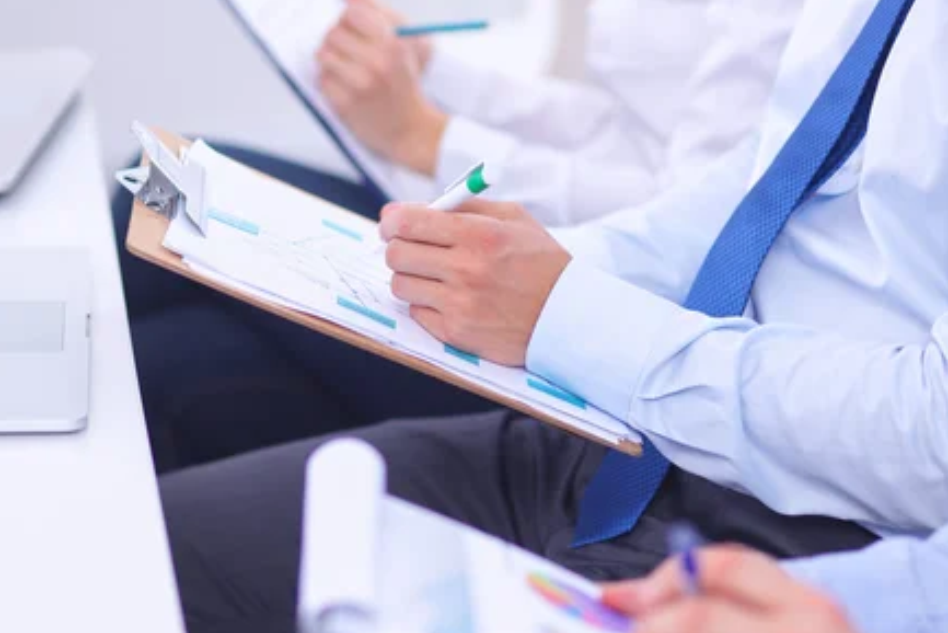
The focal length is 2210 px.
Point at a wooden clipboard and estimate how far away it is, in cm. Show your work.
Location: (169, 261)
Opposite edges: (134, 222), (638, 454)
Apparent size = √((638 - 134)² + (454 - 222)²) = 555 px
Real size ≈ 30.5 cm
Depth = focal length × real size / apparent size = 2210 × 30.5 / 555 = 121.5 cm
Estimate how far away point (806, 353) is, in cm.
122.7
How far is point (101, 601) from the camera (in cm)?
104.0
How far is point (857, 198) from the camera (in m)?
1.306
